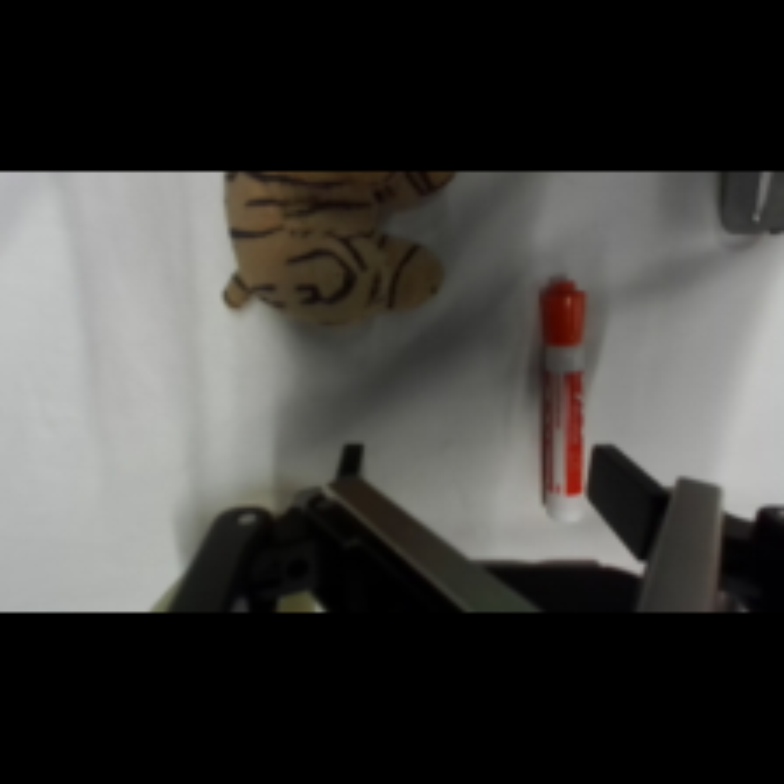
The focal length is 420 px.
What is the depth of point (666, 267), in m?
0.204
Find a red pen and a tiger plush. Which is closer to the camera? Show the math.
Red pen: at (561, 404), depth: about 21.2 cm
Tiger plush: at (334, 253), depth: about 13.1 cm
Compare the depths: 13.1 < 21.2
Closer: tiger plush
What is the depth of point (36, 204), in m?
0.189
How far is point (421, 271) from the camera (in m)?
0.185
